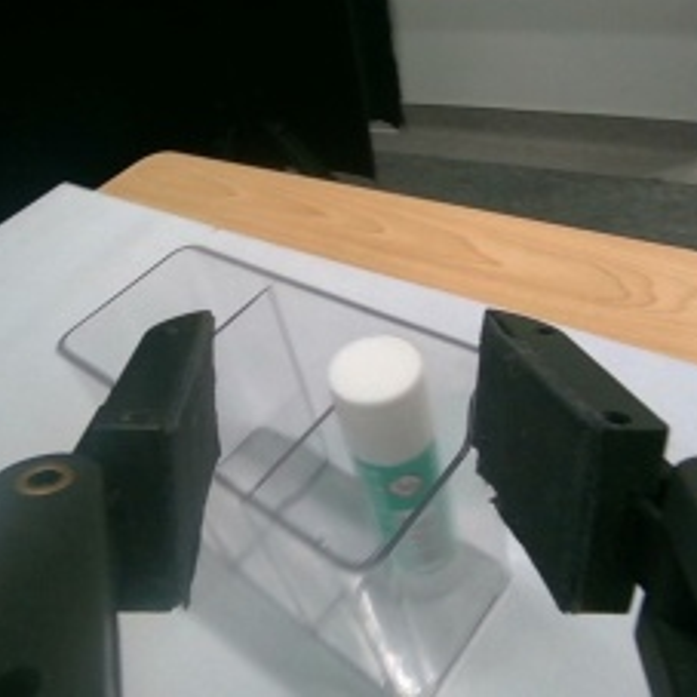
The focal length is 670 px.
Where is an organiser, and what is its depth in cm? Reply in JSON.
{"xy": [391, 609], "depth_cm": 15.7}
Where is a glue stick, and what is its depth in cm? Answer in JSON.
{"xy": [376, 366], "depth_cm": 18.0}
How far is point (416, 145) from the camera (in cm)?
196.0
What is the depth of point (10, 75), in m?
0.853
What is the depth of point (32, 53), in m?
0.871
